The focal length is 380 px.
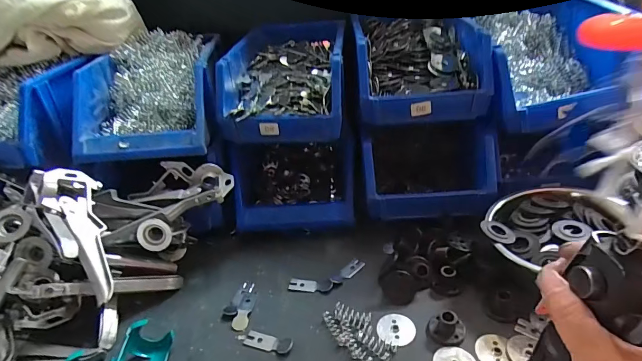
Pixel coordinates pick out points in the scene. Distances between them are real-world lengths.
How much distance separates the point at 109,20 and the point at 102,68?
88 millimetres

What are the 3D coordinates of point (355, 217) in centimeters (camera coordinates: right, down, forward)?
(5.6, 6.0, 62.1)

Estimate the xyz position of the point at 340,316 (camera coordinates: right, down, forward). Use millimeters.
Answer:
(25, 175, 485)

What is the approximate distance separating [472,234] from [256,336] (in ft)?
1.103

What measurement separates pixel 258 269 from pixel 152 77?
1.193ft

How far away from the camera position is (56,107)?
61.0cm

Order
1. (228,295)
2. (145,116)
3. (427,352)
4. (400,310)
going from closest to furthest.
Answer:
(427,352) → (400,310) → (228,295) → (145,116)

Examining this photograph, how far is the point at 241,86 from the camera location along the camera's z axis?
674mm

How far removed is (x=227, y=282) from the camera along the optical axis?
1.854ft

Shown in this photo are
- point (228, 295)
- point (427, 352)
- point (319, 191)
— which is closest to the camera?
point (427, 352)

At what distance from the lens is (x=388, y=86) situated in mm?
650

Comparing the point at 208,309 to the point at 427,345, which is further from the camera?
the point at 208,309

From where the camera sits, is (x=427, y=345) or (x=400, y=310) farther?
(x=400, y=310)

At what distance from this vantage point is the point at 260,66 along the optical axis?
0.717 meters

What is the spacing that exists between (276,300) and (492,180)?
14.71 inches

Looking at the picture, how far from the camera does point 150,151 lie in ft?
1.892

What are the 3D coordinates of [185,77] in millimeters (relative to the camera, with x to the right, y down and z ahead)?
(-231, -175, 646)

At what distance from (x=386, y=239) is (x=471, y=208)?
0.460 ft

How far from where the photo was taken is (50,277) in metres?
0.508

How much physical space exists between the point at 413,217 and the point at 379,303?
0.499ft

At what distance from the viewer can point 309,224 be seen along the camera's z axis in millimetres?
637

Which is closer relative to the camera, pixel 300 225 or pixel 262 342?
pixel 262 342

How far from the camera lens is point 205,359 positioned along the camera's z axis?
0.459m
